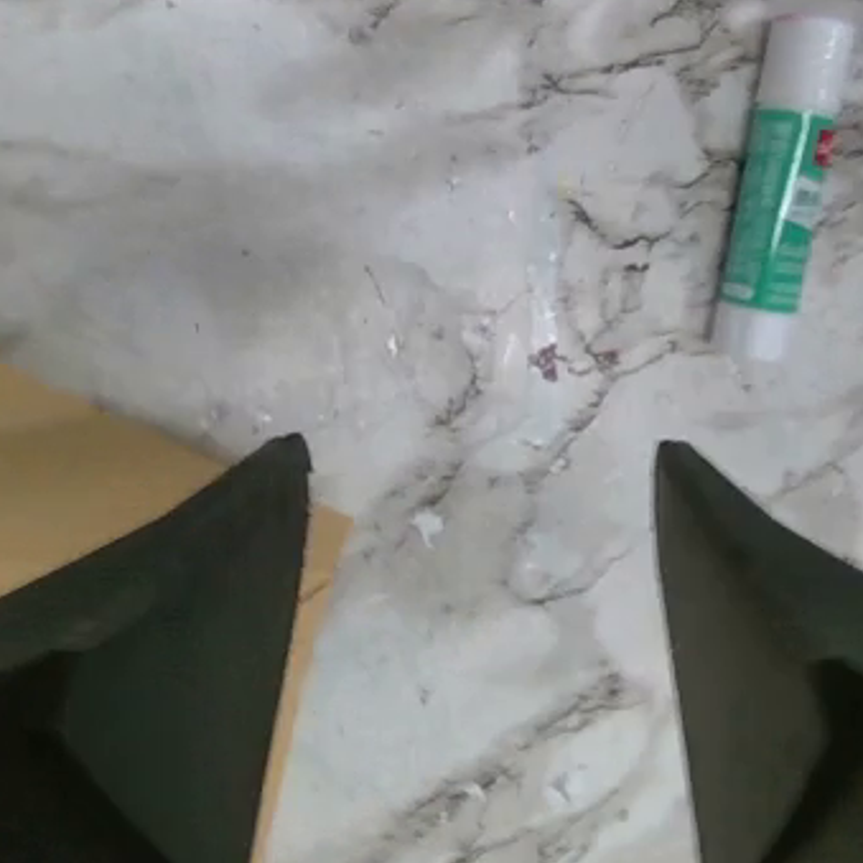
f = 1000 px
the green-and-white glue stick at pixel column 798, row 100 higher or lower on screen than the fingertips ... Higher.
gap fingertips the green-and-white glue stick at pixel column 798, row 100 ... 13.3 cm.
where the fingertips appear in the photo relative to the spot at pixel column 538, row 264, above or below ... Below.
